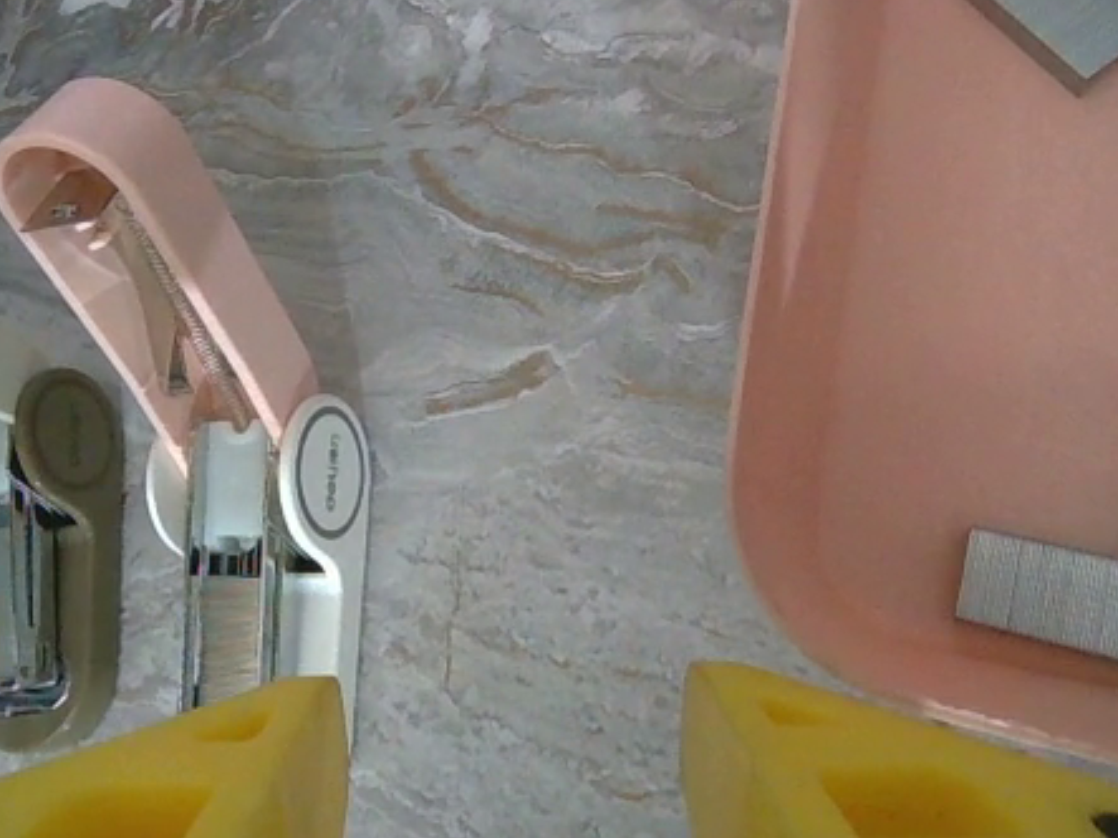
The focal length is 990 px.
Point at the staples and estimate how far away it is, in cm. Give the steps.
Location: (1081, 599)
Endpoints: (1068, 647), (1091, 554)
Apparent span = √((1091 − 1068)² + (647 − 554)²) = 96 px
True span ≈ 1.2 cm
Depth = focal length × true span / apparent span = 990 × 1.2 / 96 = 12.4 cm
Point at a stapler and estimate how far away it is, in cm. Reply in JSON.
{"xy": [150, 268], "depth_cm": 14.2}
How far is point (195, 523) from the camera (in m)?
0.156
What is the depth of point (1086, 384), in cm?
13.4
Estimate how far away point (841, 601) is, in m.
0.136
